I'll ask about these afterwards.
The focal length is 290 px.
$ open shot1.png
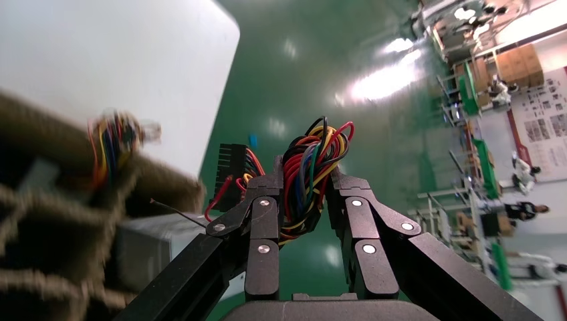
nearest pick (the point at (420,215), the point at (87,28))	the point at (87,28)
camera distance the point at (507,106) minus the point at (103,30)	4.3 metres
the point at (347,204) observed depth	0.1 metres
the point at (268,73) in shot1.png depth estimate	2.0 metres
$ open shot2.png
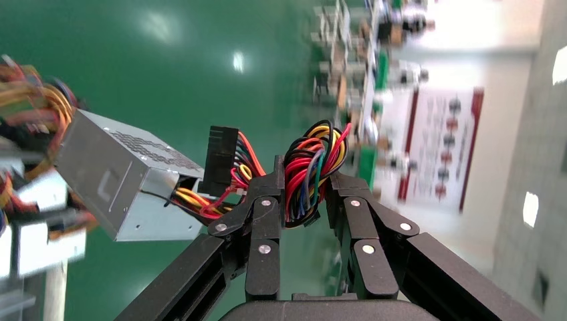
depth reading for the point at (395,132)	5.5 metres
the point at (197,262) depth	0.1 metres
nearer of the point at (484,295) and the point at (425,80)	the point at (484,295)
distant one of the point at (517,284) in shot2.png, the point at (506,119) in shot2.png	the point at (506,119) in shot2.png
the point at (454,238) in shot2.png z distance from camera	5.3 metres
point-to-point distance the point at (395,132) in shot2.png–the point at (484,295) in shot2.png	5.8 metres
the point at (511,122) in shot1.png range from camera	4.9 metres
